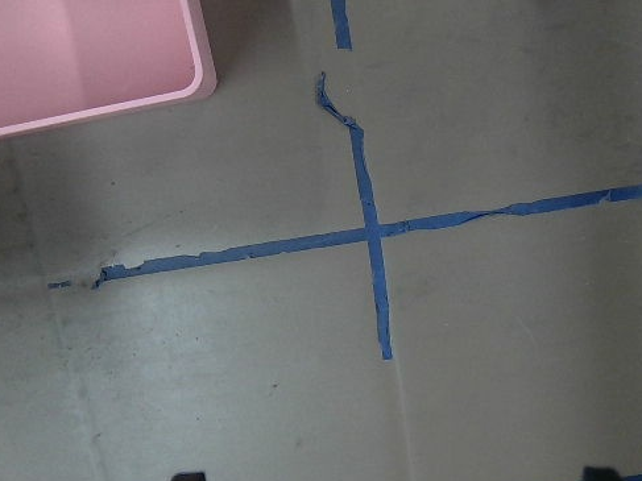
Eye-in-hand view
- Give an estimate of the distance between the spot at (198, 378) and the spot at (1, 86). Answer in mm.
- The straight-line distance between the spot at (198, 378) and the spot at (1, 86) is 257 millimetres.
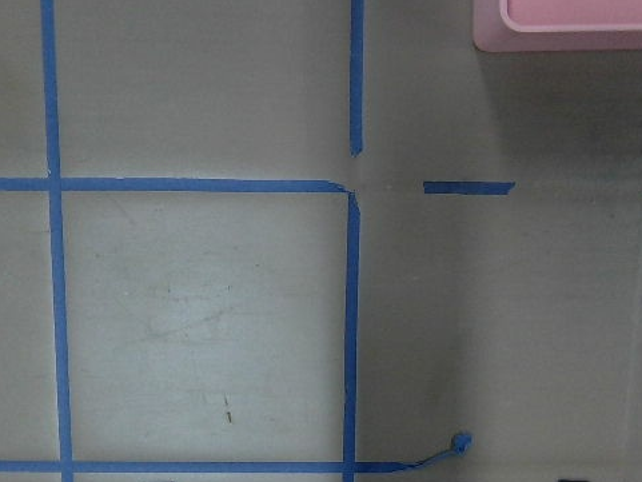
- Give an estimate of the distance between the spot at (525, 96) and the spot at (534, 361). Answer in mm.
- The straight-line distance between the spot at (525, 96) and the spot at (534, 361) is 217 millimetres.
